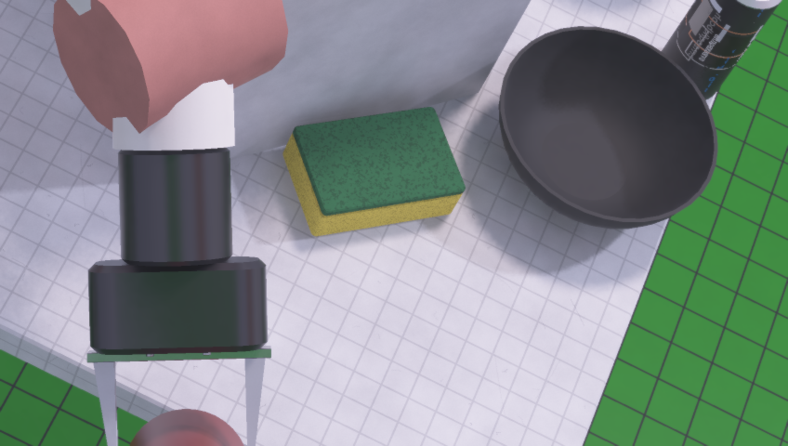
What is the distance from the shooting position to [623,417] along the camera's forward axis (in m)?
2.744

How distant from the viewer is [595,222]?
1.751 meters

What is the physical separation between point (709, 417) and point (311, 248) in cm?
114.6

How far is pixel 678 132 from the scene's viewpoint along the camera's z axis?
183.6cm

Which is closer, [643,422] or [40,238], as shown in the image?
[40,238]

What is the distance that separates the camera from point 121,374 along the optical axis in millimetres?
1635

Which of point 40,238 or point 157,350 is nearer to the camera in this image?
point 157,350

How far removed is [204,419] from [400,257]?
268 millimetres

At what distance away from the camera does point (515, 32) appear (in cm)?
188.0

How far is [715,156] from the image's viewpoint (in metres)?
1.797

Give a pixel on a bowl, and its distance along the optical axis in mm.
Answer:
(606, 127), 1851 mm

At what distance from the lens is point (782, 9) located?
122.97 inches

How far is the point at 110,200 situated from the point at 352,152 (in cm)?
17.4

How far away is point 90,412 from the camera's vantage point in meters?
2.561

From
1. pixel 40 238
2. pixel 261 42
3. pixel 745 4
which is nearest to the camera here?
pixel 261 42

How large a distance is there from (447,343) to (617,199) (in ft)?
0.630

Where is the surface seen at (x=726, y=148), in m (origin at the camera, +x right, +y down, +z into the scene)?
(0.404, -0.091, 2.982)

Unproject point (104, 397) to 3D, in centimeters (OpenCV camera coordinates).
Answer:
(-17.6, 10.6, 148.8)
